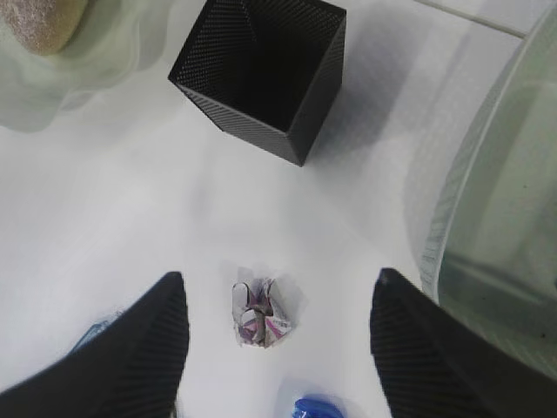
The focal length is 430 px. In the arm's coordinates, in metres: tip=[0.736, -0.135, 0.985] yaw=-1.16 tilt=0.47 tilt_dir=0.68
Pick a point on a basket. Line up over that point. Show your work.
Basket: pixel (497, 260)
Where the gripper would land: (306, 234)
Gap right in the picture ≈ 0.131 m
Gap up in the picture ≈ -0.017 m
Picture right, in the arm's axes = (cos(yaw), sin(yaw)) = (cos(-1.16), sin(-1.16)) = (0.399, -0.917)
Picture up, in the arm's axes = (-sin(yaw), cos(yaw)) = (0.917, 0.399)
Move = gap right × picture right + gap up × picture up = 0.131 × (0.399, -0.917) + (-0.017) × (0.917, 0.399) = (0.037, -0.127) m
Target = tip + move = (0.736, -0.135) + (0.037, -0.127) = (0.773, -0.262) m
Distance to move = √(0.037² + (-0.127)²) = 0.132 m
Already lined up (within 0.02 m)? 0.132 ≥ 0.02, so no
